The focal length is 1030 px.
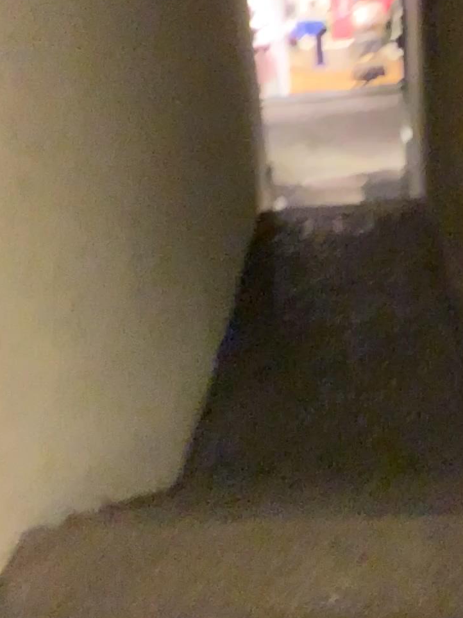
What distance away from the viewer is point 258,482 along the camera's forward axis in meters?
3.46

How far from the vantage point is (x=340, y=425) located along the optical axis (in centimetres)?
440

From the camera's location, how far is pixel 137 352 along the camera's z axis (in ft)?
11.7

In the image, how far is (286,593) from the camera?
2.09 metres

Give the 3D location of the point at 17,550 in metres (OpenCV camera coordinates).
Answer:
(-0.48, 0.54, 2.35)

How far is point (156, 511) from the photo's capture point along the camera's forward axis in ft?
9.06

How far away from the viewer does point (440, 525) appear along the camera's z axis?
90.0 inches

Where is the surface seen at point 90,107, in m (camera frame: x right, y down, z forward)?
(-0.43, -0.62, 3.18)

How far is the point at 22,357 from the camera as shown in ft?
8.12

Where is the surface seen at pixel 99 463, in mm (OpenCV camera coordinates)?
(-392, 460, 3098)

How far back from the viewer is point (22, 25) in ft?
8.47

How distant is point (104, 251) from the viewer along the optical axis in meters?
3.24
